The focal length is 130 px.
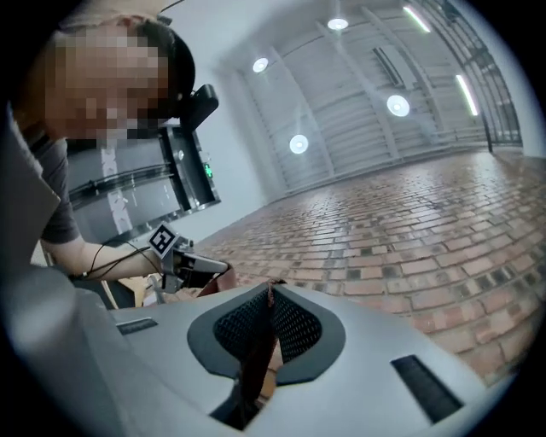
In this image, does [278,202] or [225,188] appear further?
[278,202]

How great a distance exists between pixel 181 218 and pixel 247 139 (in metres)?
3.13

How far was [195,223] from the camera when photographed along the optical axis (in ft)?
7.13

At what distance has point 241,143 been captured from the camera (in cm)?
346.5

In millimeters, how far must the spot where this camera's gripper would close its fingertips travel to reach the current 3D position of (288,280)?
417

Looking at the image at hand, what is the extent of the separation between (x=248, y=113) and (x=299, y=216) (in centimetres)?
456.7

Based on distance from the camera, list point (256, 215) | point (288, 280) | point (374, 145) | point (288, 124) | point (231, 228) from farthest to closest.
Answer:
1. point (288, 124)
2. point (374, 145)
3. point (256, 215)
4. point (231, 228)
5. point (288, 280)

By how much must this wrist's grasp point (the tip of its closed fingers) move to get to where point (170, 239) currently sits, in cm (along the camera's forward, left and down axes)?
(13.2, 22.8, -0.3)

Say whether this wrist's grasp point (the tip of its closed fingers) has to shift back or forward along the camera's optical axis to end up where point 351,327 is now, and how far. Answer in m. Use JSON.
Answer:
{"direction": "back", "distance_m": 0.060}

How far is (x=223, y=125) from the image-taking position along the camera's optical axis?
9.878 feet

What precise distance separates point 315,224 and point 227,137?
3503 millimetres

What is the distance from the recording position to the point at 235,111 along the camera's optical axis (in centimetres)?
346.0

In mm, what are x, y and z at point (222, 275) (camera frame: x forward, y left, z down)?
(264, 120, 132)

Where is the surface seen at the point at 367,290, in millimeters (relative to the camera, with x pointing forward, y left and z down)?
(288, -258, 208)

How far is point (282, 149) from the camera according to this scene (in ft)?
13.28

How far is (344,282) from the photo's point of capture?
0.35 metres

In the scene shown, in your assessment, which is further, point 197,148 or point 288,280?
point 197,148

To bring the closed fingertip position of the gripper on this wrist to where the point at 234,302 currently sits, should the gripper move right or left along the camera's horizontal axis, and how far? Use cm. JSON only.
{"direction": "left", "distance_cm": 2.0}

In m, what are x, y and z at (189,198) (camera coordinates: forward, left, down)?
(2.137, 1.604, -0.346)

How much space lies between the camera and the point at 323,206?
1.29 meters

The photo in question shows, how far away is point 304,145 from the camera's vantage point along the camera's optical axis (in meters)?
3.23

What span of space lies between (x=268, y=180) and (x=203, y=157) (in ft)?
7.12

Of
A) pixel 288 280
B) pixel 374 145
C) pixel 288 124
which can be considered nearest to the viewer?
pixel 288 280

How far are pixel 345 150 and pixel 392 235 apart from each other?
383.3 cm

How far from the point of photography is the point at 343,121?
3.00m

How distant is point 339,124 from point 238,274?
14.481 feet

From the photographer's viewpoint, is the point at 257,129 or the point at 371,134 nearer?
the point at 371,134
